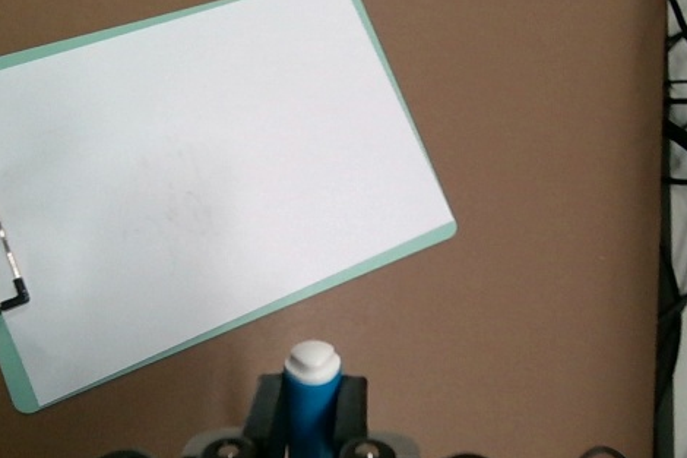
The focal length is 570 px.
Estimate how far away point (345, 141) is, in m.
0.41
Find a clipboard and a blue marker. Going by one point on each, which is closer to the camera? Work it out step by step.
Clipboard: pixel (165, 179), depth ≈ 37.7 cm
Blue marker: pixel (312, 366), depth ≈ 15.2 cm
Compare the depths: 15.2 < 37.7
Answer: blue marker
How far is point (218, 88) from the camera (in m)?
0.40
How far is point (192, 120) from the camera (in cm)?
38.9
